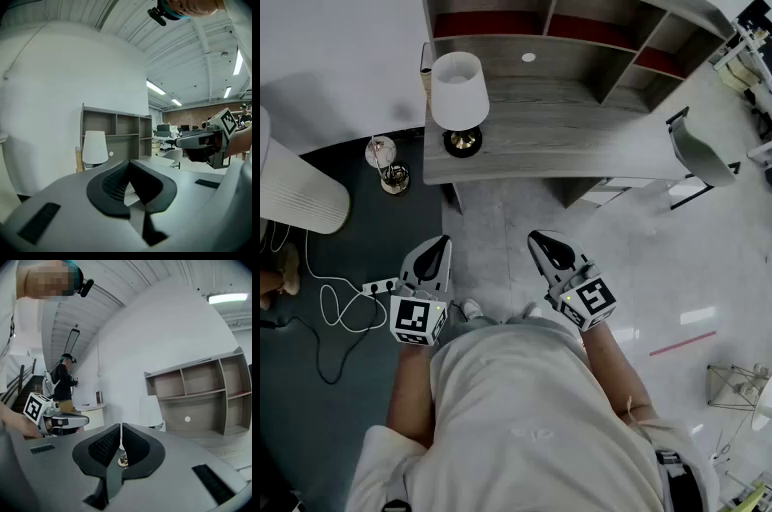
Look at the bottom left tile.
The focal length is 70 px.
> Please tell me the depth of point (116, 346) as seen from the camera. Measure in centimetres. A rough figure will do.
120
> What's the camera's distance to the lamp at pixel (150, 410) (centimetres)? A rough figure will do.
42
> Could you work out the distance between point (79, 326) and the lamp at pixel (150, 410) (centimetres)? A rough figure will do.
243
